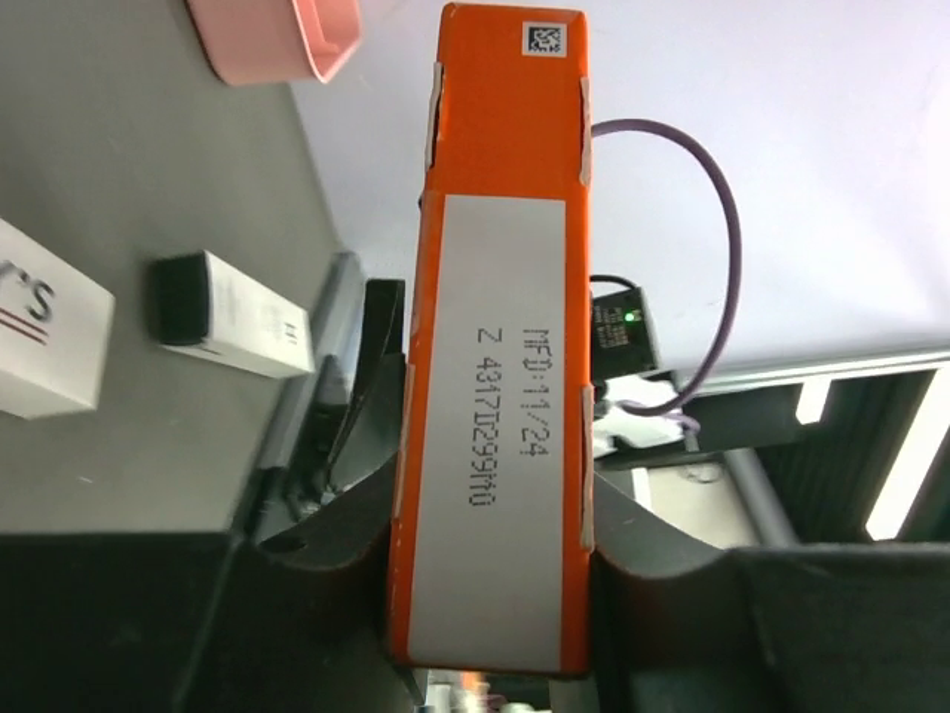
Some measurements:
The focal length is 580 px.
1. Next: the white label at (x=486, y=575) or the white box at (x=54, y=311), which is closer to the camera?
The white label.
